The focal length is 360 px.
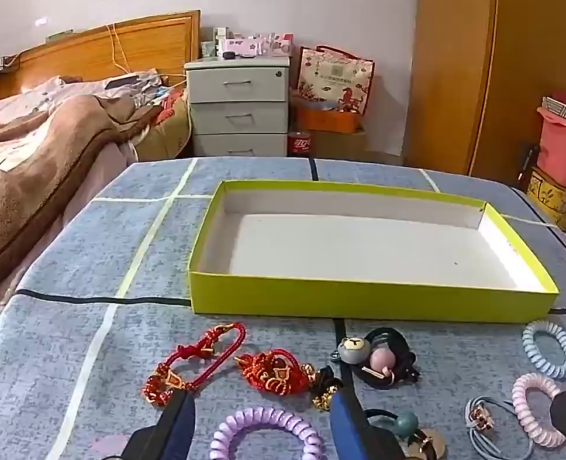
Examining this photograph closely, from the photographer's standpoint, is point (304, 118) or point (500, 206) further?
point (304, 118)

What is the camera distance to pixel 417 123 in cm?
156.9

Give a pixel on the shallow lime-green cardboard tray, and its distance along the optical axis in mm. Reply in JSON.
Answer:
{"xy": [375, 301], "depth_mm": 218}

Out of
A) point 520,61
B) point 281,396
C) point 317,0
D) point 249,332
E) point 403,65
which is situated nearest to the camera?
point 281,396

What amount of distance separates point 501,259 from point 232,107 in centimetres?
123.0

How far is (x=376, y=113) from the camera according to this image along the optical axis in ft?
5.87

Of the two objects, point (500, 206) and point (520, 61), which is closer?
point (500, 206)

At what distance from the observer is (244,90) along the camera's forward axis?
4.291ft

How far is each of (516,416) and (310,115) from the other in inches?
61.81

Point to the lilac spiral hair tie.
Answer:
[266, 455]

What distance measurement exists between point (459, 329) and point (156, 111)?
1291 millimetres

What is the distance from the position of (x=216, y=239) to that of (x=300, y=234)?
0.07 metres

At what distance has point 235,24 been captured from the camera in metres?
1.59

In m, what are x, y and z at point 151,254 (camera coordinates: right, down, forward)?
(-0.109, 0.018, 0.287)

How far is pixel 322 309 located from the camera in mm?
223

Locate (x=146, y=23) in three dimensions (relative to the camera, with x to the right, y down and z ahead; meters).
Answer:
(-0.636, -1.069, 1.492)

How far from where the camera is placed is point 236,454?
5.80 inches

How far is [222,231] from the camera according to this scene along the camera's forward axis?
316 millimetres

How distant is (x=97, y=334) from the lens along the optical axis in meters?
0.20
